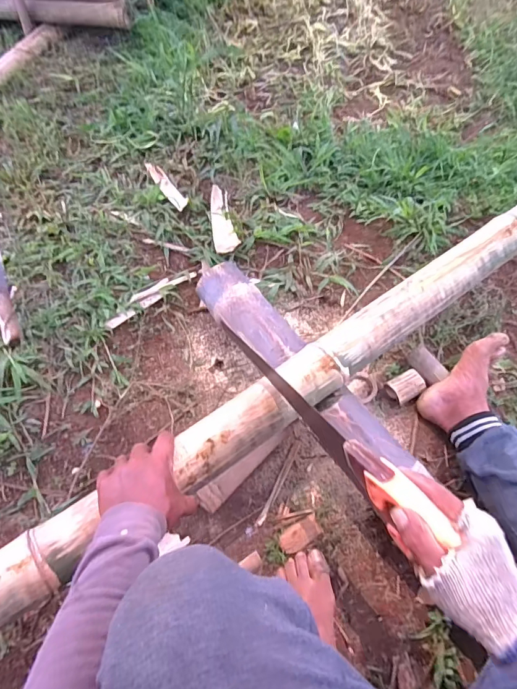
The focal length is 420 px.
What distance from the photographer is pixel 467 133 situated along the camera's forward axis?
4.352 feet

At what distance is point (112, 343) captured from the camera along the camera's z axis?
34.17 inches

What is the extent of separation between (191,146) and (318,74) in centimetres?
64.8

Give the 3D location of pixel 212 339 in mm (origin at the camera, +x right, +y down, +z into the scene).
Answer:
(-100, -10, 909)

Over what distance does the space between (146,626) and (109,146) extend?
1.30 m

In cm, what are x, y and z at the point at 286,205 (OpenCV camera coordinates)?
(7.7, -38.7, 116.4)

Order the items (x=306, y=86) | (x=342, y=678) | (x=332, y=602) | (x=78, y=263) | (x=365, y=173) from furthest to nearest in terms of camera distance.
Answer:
(x=306, y=86) > (x=365, y=173) > (x=78, y=263) > (x=332, y=602) > (x=342, y=678)

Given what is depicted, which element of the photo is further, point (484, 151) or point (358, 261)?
point (484, 151)

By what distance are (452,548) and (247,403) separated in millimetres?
314

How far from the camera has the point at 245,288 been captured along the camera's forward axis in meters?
0.77

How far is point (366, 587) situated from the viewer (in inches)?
25.61

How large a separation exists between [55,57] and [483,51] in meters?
1.66

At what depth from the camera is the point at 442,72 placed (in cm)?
158.3

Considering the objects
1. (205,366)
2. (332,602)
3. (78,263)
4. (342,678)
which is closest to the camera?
(342,678)

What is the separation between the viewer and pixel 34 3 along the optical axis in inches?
62.02

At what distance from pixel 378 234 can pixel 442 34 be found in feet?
4.32

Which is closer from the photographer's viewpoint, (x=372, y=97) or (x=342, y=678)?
(x=342, y=678)

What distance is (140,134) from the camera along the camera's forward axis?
1269mm

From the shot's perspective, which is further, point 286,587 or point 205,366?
point 205,366

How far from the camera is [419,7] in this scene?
6.453 feet

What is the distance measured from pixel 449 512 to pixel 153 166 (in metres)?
1.16

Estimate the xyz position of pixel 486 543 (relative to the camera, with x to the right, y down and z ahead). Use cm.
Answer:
(19.6, 17.1, 35.9)

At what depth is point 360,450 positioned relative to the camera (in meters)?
0.45
